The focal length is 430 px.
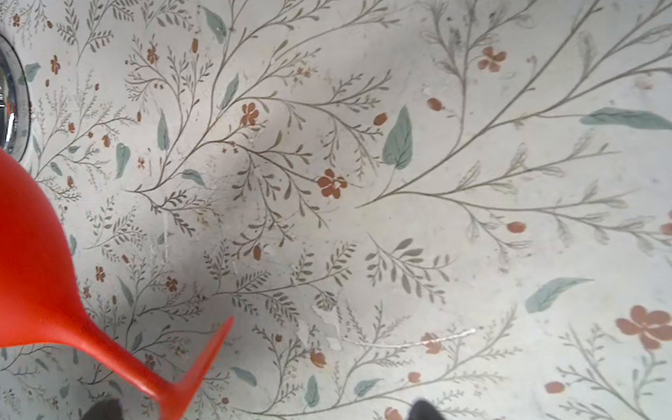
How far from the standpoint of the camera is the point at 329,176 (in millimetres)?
279

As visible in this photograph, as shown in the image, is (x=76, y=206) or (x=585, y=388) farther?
(x=76, y=206)

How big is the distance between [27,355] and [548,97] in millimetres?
618

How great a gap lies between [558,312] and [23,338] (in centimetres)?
24.3

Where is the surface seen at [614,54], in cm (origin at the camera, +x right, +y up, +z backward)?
(11.8, 6.4, -20.8)

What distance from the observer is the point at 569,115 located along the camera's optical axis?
220 millimetres

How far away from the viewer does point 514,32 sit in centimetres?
22.1

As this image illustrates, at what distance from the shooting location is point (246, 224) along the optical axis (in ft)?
1.04

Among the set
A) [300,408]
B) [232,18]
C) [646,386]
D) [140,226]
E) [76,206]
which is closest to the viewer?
[646,386]

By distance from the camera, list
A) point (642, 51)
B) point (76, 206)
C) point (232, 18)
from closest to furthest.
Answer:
point (642, 51)
point (232, 18)
point (76, 206)

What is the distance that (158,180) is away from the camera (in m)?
0.35

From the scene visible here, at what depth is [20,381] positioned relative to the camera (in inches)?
20.91

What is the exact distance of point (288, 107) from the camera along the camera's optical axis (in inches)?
11.07

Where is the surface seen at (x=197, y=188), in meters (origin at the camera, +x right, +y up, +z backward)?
(-0.112, 0.017, -0.330)

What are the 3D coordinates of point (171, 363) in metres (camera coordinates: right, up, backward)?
(-0.152, -0.130, -0.383)

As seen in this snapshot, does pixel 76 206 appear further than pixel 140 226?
Yes

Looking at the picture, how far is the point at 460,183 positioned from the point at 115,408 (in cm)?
20.0

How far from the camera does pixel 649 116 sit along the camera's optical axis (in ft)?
0.68

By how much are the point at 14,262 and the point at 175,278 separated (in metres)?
0.22

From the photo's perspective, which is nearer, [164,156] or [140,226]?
[164,156]

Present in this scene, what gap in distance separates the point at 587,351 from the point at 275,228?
18.3 centimetres

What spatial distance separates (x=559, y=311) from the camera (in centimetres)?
24.0

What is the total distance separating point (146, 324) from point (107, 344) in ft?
0.81
